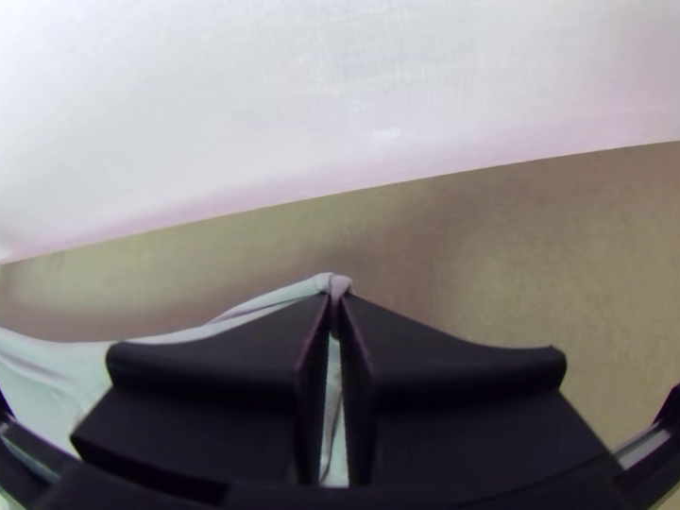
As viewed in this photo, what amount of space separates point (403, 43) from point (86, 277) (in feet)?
0.976

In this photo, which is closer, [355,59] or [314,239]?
[355,59]

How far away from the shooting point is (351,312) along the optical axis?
82 millimetres

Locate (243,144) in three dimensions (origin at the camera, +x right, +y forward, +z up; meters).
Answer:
(-0.058, 0.179, 0.065)

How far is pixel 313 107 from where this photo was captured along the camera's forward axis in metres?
0.159

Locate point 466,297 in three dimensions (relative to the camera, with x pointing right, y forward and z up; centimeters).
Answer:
(6.1, 15.0, -2.2)

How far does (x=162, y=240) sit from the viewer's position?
21.0 cm

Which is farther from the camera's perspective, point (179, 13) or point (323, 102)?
point (323, 102)

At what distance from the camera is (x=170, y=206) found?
21.9 centimetres

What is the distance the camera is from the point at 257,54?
0.126 m

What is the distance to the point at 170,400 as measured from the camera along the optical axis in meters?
0.039

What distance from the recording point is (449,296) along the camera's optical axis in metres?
0.152

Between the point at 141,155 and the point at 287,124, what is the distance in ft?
0.334

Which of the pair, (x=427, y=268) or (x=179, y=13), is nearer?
(x=179, y=13)

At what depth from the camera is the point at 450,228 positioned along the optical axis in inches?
6.45

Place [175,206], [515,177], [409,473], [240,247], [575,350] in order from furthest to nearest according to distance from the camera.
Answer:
[175,206] → [240,247] → [515,177] → [575,350] → [409,473]

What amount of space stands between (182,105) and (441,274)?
0.535 ft

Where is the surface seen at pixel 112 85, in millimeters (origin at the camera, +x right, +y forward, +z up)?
(-123, 124, 87)

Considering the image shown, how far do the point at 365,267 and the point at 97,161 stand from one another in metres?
0.195

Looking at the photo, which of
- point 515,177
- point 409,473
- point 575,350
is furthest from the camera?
point 515,177

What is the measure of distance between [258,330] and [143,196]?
0.208 meters

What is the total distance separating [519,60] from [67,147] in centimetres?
28.9

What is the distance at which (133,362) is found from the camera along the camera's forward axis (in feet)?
0.122
